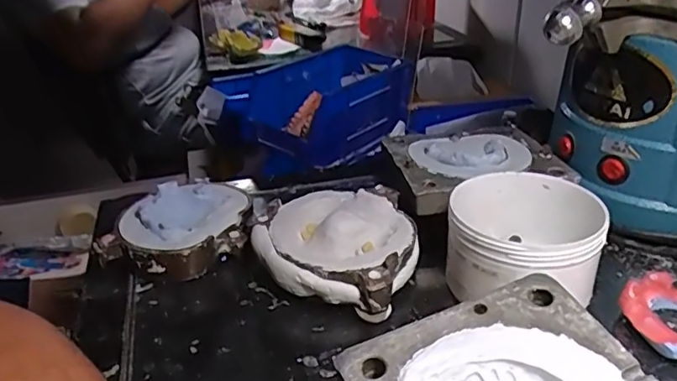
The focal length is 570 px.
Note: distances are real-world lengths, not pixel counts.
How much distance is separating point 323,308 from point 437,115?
0.564 m

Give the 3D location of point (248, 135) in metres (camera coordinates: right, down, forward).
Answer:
(-0.095, -0.058, 0.595)

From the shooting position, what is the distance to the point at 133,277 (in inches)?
15.27

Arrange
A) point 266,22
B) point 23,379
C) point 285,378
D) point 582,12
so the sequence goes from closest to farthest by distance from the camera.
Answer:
point 23,379 → point 285,378 → point 582,12 → point 266,22

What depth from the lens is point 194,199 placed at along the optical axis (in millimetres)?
432

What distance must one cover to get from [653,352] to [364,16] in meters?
0.804

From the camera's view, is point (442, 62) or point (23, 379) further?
point (442, 62)

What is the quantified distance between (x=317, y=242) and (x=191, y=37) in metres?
1.001

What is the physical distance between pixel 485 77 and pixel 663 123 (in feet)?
2.058

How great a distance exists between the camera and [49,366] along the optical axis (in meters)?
0.228

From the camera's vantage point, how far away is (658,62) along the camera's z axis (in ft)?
1.199

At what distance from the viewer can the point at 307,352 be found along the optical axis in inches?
12.83

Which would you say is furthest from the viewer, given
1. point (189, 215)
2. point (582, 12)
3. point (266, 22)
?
point (266, 22)

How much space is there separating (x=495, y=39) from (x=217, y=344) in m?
0.790

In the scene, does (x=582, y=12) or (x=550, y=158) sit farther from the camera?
(x=550, y=158)

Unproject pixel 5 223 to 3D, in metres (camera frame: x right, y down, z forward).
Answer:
(-0.596, 0.059, 1.011)

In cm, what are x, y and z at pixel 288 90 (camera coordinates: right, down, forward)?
(-5.3, -10.7, 60.1)

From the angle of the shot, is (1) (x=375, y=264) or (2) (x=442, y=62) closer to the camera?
(1) (x=375, y=264)

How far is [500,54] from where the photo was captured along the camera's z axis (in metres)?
0.968

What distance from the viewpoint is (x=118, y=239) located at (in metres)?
0.387

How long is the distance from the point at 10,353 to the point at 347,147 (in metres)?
0.396

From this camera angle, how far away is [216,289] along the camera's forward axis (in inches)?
15.33
